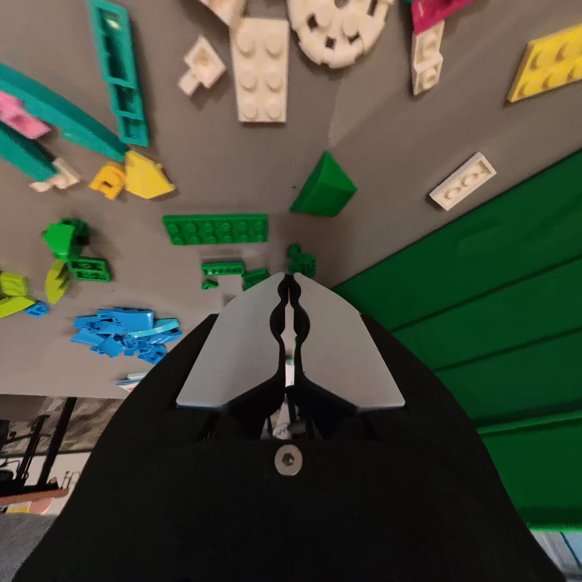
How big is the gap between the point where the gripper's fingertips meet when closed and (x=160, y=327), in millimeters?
109

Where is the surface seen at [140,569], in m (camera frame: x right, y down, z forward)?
(-0.023, 0.043, 0.037)

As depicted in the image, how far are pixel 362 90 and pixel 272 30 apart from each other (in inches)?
1.38

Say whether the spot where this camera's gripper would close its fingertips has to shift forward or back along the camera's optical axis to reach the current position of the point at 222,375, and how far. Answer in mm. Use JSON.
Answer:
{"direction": "back", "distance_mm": 73}

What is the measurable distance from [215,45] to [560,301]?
0.496ft

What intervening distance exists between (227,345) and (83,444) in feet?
16.439

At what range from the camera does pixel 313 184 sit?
4.08 inches

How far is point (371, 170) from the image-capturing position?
111 millimetres

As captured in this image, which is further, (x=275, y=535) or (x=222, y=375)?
(x=222, y=375)

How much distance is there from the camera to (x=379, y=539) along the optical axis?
40 millimetres

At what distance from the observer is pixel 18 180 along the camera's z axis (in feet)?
0.304

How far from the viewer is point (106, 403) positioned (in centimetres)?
253.5

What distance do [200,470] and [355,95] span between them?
0.389ft

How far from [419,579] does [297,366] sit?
0.152 feet

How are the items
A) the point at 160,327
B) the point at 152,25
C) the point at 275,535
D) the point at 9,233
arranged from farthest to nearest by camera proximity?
1. the point at 160,327
2. the point at 9,233
3. the point at 152,25
4. the point at 275,535

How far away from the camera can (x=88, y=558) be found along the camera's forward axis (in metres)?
0.038

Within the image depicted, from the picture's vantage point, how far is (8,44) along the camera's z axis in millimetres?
65

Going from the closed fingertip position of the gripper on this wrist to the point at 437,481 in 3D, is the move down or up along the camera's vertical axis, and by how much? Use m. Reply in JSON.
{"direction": "down", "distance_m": 0.045}

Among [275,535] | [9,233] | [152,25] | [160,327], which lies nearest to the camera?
[275,535]

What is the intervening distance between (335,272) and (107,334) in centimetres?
17.7

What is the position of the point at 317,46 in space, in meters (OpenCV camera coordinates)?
(0.008, -0.071, 0.071)

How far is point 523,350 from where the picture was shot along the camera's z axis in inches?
3.82

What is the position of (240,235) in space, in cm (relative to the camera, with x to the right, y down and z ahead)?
(-2.6, -2.8, 12.5)

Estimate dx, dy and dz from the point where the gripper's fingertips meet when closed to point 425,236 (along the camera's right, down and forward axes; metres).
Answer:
(0.084, -0.026, 0.008)

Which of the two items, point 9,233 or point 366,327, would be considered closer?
point 366,327

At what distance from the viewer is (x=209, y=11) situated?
0.066 meters

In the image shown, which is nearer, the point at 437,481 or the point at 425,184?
the point at 437,481
